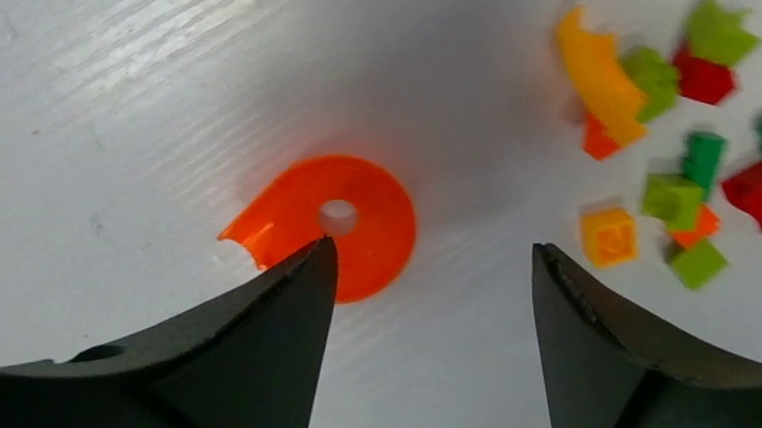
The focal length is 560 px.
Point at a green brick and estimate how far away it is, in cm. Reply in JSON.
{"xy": [699, 264], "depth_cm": 19.8}
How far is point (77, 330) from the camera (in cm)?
17.9
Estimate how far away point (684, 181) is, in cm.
19.2
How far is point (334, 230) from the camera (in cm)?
17.1
